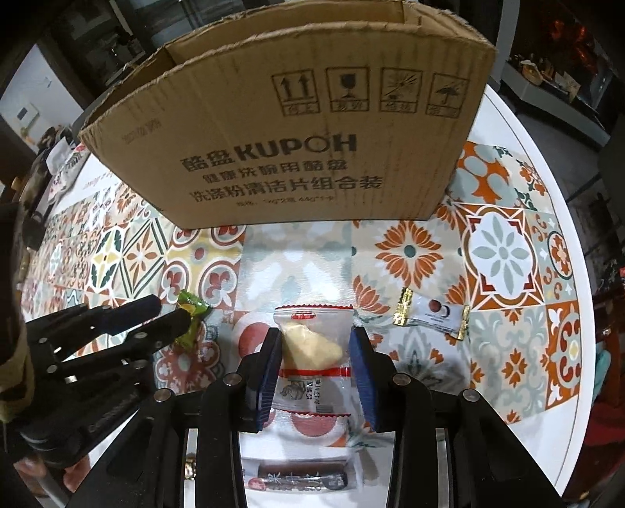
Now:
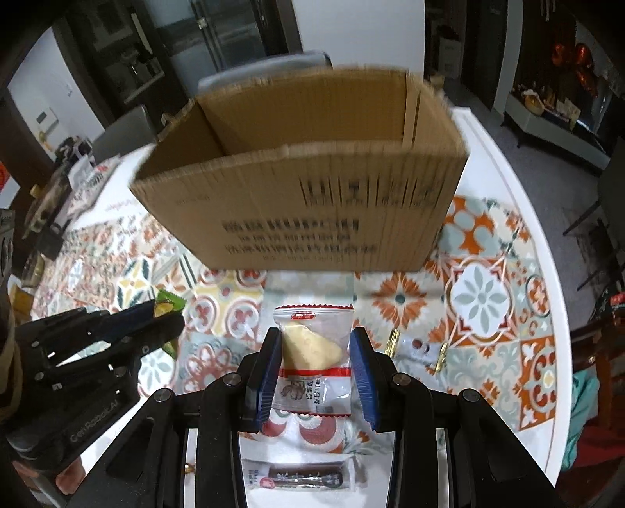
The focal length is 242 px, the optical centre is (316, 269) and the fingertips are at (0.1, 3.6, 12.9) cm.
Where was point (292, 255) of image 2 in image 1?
[273, 197]
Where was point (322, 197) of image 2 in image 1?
[305, 100]
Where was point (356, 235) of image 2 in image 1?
[353, 160]
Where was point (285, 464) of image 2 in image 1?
[285, 461]
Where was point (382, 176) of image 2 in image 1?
[387, 63]
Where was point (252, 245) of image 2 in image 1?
[221, 187]
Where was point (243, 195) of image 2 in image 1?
[200, 112]
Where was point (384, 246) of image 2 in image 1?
[391, 176]
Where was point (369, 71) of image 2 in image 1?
out of view
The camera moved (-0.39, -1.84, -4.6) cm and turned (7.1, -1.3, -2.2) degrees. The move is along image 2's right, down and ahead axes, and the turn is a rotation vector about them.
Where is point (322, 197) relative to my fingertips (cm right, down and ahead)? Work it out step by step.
Match in image 1: (305, 100)
Lens distortion: too large to triangulate
Estimated depth ≈ 13.9 cm
Right of the camera ≈ 0.4 cm
Down from the camera ≈ -4.3 cm
Offset = (right, down, depth) - fingertips = (0.4, -4.3, 13.9) - (0.1, 3.6, 12.9) = (0.3, -7.9, 1.0) cm
Is that point where the fingertips would close? no
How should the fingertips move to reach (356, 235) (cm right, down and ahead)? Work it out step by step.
Match in image 1: (353, 160)
Lens distortion: too large to triangulate
Estimated depth ≈ 17.4 cm
Right of the camera = (x - centre x) · depth / focal length = (356 - 316) · 17.4 / 242 = 2.9 cm
Down from the camera = (y - centre y) · depth / focal length = (235 - 269) · 17.4 / 242 = -2.4 cm
Offset = (right, down, depth) - fingertips = (2.9, -2.4, 17.4) - (0.1, 3.6, 12.9) = (2.8, -6.0, 4.5) cm
Is that point where the fingertips would close? no
